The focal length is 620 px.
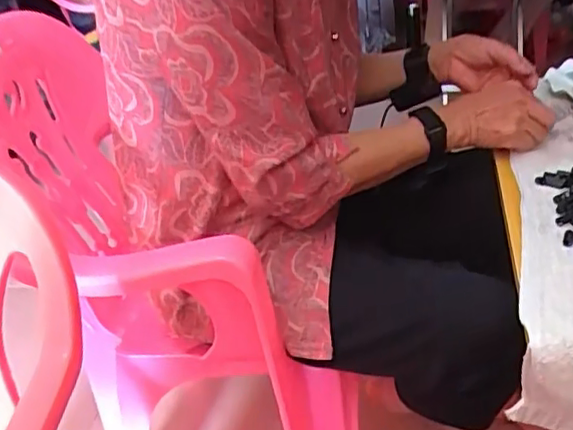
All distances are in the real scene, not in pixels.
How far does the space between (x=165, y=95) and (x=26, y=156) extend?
334 mm

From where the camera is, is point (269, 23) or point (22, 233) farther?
point (269, 23)

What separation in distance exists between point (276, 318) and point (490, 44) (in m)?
0.602

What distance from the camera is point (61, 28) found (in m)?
1.022

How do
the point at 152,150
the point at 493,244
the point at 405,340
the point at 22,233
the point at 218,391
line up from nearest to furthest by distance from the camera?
the point at 22,233, the point at 405,340, the point at 152,150, the point at 493,244, the point at 218,391

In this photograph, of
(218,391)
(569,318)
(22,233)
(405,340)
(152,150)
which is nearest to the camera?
(569,318)

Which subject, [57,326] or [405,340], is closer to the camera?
[57,326]

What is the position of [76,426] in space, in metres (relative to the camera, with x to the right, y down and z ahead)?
(-0.304, 0.308, 0.932)

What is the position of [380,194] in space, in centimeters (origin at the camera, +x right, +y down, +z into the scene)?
(11.7, -2.5, 76.3)

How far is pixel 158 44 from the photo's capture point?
0.634m

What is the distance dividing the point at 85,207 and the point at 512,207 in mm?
600

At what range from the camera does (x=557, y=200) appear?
0.626m

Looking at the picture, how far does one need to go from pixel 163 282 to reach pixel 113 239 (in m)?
0.304

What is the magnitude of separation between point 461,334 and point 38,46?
754 millimetres

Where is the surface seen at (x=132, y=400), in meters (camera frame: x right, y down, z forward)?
(-0.208, 0.253, 0.866)

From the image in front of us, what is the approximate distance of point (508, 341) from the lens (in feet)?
1.959

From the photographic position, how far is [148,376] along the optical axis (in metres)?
0.821

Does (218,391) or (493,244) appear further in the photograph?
(218,391)

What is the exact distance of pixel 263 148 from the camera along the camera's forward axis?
645 millimetres

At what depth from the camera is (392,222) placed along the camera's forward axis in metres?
0.806

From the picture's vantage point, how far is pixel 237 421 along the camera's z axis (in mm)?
1045

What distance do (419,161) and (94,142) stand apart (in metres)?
0.488

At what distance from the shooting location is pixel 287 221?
708 mm
